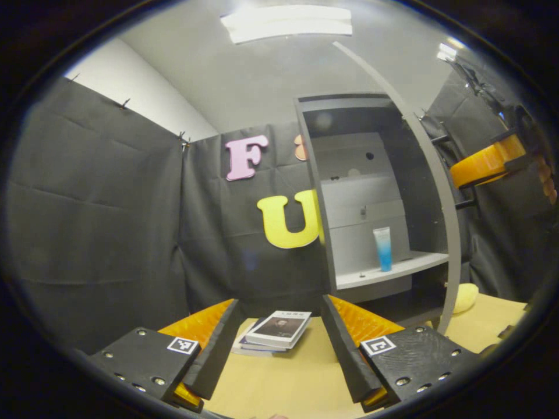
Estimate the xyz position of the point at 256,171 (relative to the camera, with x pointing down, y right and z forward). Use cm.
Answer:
(-26.7, -14.4, 113.7)

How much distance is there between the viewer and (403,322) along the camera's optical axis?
1.208ft

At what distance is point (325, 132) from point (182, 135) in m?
1.213

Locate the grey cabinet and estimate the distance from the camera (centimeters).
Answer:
[361,116], 59.0 centimeters

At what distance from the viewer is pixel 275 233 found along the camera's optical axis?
38.60 inches

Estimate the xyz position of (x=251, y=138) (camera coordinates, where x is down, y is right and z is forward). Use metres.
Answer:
(-0.561, -0.193, 1.202)

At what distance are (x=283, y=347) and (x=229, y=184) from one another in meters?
1.024

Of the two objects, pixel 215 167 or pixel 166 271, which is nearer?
pixel 166 271

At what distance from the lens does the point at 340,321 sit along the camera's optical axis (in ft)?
0.316

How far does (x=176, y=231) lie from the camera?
103.5cm

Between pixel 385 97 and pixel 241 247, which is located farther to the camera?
pixel 241 247

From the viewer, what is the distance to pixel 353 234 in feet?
2.334

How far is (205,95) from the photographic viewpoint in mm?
1885

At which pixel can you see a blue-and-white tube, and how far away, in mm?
[382, 248], 459 mm

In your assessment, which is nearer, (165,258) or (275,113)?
(165,258)

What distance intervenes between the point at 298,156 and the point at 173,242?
982mm

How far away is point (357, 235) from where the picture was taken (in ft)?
2.317

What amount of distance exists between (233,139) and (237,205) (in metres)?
0.591

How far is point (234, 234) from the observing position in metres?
1.024

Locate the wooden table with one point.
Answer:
(282, 384)
